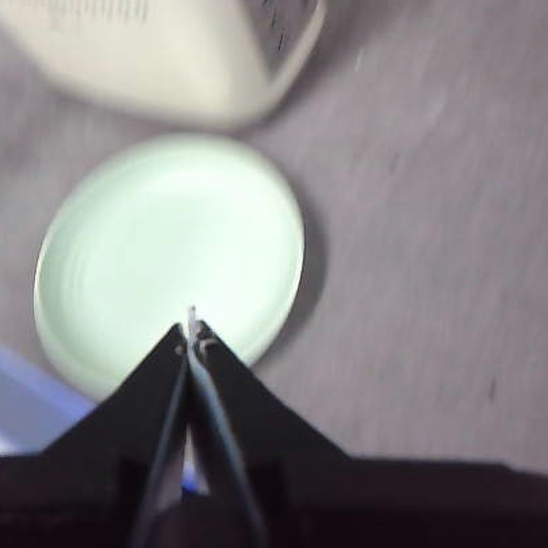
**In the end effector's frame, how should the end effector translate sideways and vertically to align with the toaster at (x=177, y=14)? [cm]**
Move 0.7 cm to the left and 5.6 cm up.

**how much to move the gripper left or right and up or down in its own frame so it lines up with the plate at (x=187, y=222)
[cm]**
To center the plate at (x=187, y=222) on the tool axis, the gripper moves 0.2 cm to the left and 9.3 cm down.

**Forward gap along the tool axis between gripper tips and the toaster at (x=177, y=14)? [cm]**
Roughly 26.7 cm.

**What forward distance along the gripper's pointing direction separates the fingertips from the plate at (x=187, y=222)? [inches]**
The plate at (x=187, y=222) is 12.1 in ahead.

